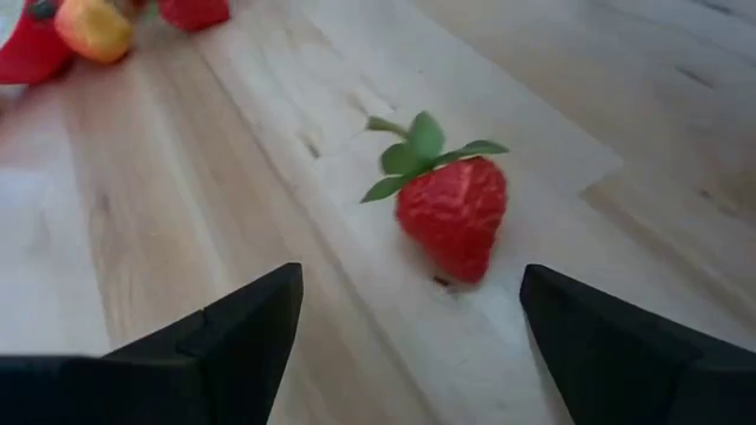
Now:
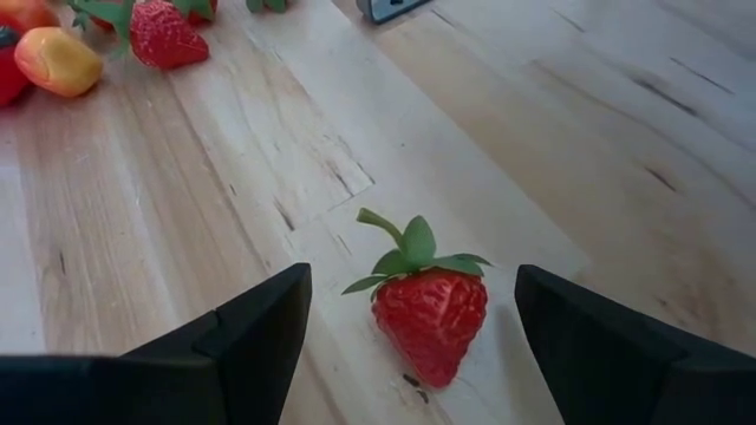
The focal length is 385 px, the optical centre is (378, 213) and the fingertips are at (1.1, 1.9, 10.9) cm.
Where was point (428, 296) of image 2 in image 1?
[446, 188]
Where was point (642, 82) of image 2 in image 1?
out of view
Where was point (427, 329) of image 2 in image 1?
[448, 223]
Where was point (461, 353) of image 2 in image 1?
[488, 242]
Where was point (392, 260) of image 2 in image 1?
[400, 155]
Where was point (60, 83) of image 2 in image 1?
[97, 47]
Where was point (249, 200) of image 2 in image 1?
[275, 134]
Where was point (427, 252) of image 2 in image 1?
[435, 142]
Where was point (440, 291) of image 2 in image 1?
[456, 179]
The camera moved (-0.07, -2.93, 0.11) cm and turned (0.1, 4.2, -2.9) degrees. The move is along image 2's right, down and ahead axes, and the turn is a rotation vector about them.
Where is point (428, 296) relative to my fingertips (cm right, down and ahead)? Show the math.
Match in image 1: (446, 188)
Lens distortion: small
Corrected for the turn = (446, 188) rotated by (-0.1, -4.2, 2.9) degrees = (418, 192)
Parallax in y = 192 − 296 = -104 px
Pixels from centre = 192 − 213 = -21 px
Depth = (focal length × move down − pixels from centre × move ahead) ÷ parallax = (385 × (-2.93) − (-21) × 0.11) ÷ (-104) = (-1128.05 − (-2.31)) ÷ (-104) = -1125.74 ÷ (-104) = 10.8 cm
Right of the camera = (x − centre x) × depth ÷ focal length = (428 − 378) × 10.8 ÷ 385 = 1.4 cm
Down from the camera = (y − centre y) × depth ÷ focal length = (296 − 213) × 10.8 ÷ 385 = 2.3 cm
From the fingertips = (right, down, depth) − fingertips = (1.4, 2.3, 10.8) − (1.1, 1.9, 10.9) = (0.3, 0.4, -0.1) cm
Would the fingertips close on that exact spot? yes
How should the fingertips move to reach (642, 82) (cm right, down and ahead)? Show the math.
Match in image 1: out of view, so can't triangulate
Estimated depth ≈ 16.6 cm
Right of the camera = (x − centre x) × depth ÷ focal length = (642 − 378) × 16.6 ÷ 385 = 11.4 cm
Down from the camera = (y − centre y) × depth ÷ focal length = (82 − 213) × 16.6 ÷ 385 = -5.6 cm
From the fingertips = (right, down, depth) − fingertips = (11.4, -5.6, 16.6) − (1.1, 1.9, 10.9) = (10.3, -7.5, 5.7) cm
Would the fingertips close on that exact spot? no
